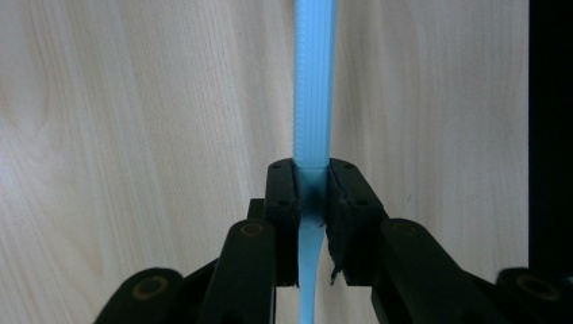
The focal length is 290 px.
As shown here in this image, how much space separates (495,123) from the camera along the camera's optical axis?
0.144 m

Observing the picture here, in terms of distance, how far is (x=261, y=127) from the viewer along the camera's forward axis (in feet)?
0.506

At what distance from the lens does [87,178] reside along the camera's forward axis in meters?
0.169

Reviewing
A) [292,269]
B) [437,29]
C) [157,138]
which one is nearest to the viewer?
[292,269]

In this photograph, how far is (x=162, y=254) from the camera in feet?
0.574

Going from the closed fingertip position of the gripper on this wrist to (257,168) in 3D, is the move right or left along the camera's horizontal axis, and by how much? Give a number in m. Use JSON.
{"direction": "left", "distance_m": 0.025}

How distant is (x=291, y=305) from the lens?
6.89 inches

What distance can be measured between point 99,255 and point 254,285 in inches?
6.76

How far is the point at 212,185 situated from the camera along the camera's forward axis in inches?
6.42

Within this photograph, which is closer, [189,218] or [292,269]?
[292,269]

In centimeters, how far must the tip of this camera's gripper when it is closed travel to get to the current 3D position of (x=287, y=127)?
4.8

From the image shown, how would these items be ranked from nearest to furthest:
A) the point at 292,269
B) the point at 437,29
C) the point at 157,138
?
the point at 292,269
the point at 437,29
the point at 157,138

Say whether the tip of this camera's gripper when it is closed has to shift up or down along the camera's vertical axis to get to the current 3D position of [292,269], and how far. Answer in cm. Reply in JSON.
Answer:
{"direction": "down", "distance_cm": 2.0}

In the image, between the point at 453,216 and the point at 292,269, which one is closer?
the point at 292,269

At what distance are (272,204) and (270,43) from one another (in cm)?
10.1

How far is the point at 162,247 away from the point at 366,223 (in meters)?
0.144

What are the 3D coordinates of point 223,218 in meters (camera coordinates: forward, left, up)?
(0.167, 0.036, -0.032)

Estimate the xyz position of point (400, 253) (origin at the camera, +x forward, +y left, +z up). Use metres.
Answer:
(0.060, -0.024, -0.019)

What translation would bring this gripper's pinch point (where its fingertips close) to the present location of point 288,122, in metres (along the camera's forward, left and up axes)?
(0.039, 0.009, 0.028)

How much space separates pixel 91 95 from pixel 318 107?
140 mm

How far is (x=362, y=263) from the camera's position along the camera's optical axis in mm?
74

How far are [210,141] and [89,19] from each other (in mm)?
87

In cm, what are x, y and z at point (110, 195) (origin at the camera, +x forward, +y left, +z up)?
(17.0, 10.3, -1.9)

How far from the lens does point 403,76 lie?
143 mm

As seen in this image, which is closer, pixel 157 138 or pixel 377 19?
pixel 377 19

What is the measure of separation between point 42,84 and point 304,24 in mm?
161

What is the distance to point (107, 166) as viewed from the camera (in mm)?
166
